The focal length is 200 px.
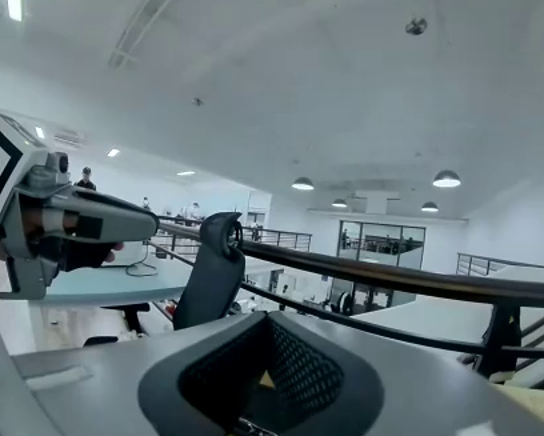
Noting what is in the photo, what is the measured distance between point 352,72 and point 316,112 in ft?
3.333

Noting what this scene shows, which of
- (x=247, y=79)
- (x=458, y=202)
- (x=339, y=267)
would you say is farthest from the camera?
(x=458, y=202)

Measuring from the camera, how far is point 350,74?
236.8 cm

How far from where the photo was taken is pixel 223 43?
2.182 m

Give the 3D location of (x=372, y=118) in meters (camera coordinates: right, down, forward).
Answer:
(1.728, -1.708, 3.047)

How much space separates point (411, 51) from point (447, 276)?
2.774 meters

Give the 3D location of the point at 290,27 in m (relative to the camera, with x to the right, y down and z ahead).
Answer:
(0.225, -2.297, 1.882)

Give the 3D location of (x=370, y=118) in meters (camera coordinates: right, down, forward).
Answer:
(1.683, -1.709, 3.061)

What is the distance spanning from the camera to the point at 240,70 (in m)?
2.629

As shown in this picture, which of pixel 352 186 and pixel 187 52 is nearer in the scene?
pixel 187 52

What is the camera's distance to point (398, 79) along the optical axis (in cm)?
219.0

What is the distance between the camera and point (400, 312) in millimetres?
1666

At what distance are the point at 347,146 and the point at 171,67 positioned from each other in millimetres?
3609

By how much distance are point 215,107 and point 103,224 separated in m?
3.901

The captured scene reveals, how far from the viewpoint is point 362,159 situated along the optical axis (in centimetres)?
427.6

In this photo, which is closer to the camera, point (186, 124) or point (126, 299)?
point (126, 299)

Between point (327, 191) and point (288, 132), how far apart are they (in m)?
2.619

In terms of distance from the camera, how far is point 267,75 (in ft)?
8.798

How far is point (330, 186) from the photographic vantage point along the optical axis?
5.894 meters

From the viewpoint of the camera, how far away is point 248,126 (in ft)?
12.737

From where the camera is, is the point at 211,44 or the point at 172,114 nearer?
the point at 211,44

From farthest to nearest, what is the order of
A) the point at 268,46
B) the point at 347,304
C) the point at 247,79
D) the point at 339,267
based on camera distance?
the point at 347,304 → the point at 247,79 → the point at 268,46 → the point at 339,267

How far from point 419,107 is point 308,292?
17.523ft
